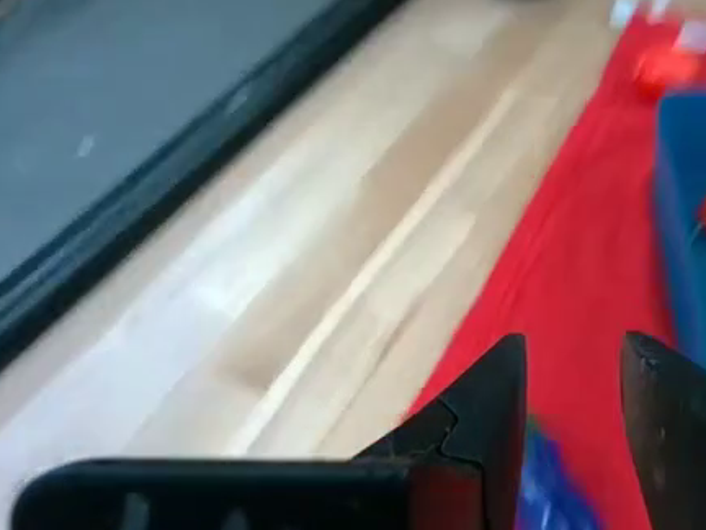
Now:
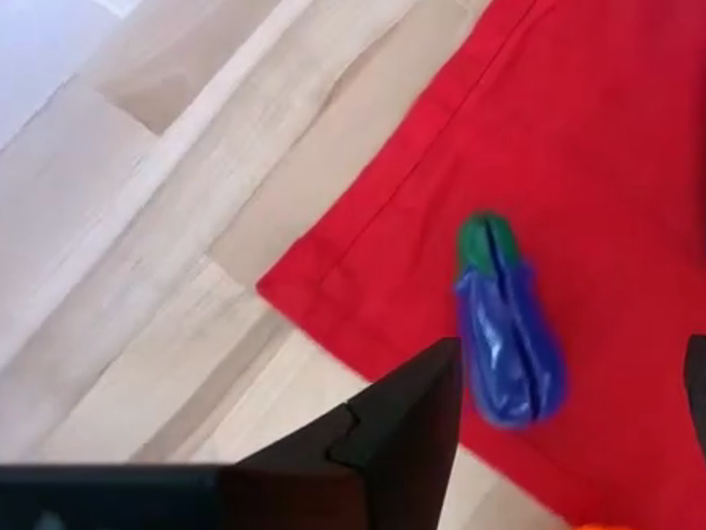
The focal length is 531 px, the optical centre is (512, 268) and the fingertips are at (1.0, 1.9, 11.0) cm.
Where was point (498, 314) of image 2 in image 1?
[541, 482]
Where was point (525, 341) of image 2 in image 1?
[565, 503]
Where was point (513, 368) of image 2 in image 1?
[561, 526]
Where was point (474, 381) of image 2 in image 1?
out of view
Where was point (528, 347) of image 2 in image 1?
[569, 505]
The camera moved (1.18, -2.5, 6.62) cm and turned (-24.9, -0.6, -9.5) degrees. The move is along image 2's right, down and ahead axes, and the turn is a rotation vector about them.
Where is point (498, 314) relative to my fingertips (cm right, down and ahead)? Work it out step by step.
Same point in image 1: (541, 482)
Lens distortion: small
Corrected for the turn = (541, 482) rotated by (24.9, 0.6, 9.5) degrees = (530, 244)
Disparity in y = 244 - 314 = -70 px
Pixels from centre = 244 - 268 = -24 px
Depth = (focal length · move down - pixels from centre · move ahead) / disparity = (531 · (-2.5) - (-24) · 6.62) / (-70) = (-1327.5 - (-158.88)) / (-70) = -1168.62 / (-70) = 16.7 cm
Right of the camera = (x - centre x) · depth / focal length = (498 - 512) · 16.7 / 531 = -0.4 cm
Down from the camera = (y - centre y) · depth / focal length = (314 - 268) · 16.7 / 531 = 1.4 cm
From the fingertips = (right, down, depth) - fingertips = (-0.4, 1.4, 16.7) - (1.0, 1.9, 11.0) = (-1.4, -0.5, 5.7) cm
Would closing now pinch that exact spot? no
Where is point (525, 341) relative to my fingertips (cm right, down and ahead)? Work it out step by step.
Same point in image 1: (565, 503)
Lens distortion: small
Corrected for the turn = (565, 503) rotated by (24.9, 0.6, 9.5) degrees = (548, 265)
Disparity in y = 265 - 341 = -76 px
Pixels from centre = 265 - 268 = -3 px
Depth = (focal length · move down - pixels from centre · move ahead) / disparity = (531 · (-2.5) - (-3) · 6.62) / (-76) = (-1327.5 - (-19.86)) / (-76) = -1307.64 / (-76) = 17.2 cm
Right of the camera = (x - centre x) · depth / focal length = (525 - 512) · 17.2 / 531 = 0.4 cm
Down from the camera = (y - centre y) · depth / focal length = (341 - 268) · 17.2 / 531 = 2.4 cm
From the fingertips = (right, down, depth) - fingertips = (0.4, 2.4, 17.2) - (1.0, 1.9, 11.0) = (-0.6, 0.5, 6.2) cm
Would closing now pinch that exact spot? no
